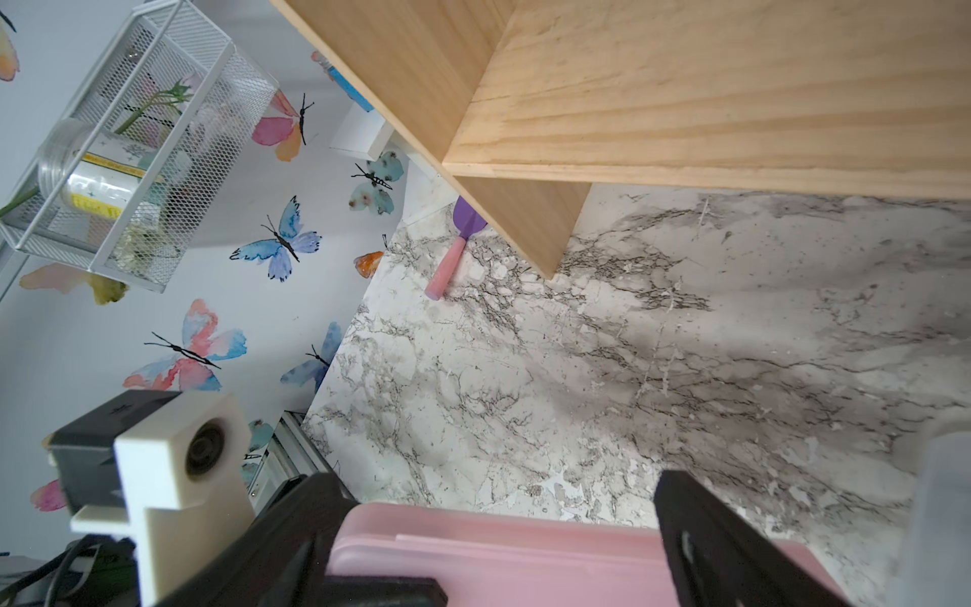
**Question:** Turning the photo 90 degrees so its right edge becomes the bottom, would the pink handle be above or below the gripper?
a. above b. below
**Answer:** a.

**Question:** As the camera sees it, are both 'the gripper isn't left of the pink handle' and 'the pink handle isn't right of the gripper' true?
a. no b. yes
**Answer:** b.

